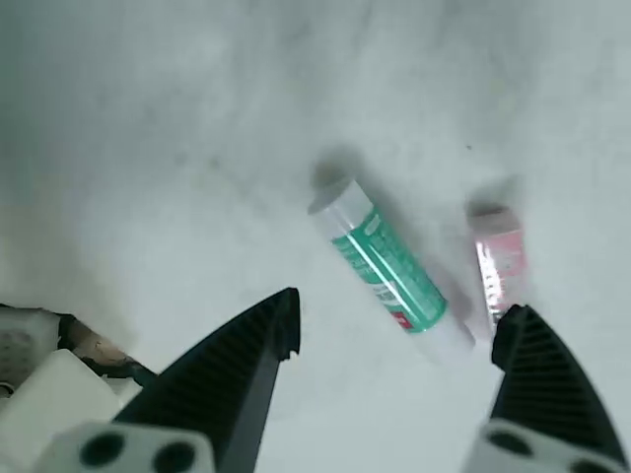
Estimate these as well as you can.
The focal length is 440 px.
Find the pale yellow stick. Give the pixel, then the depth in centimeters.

not in view

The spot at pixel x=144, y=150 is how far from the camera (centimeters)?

16.5

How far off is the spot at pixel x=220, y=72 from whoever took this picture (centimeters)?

14.8

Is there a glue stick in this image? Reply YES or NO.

YES

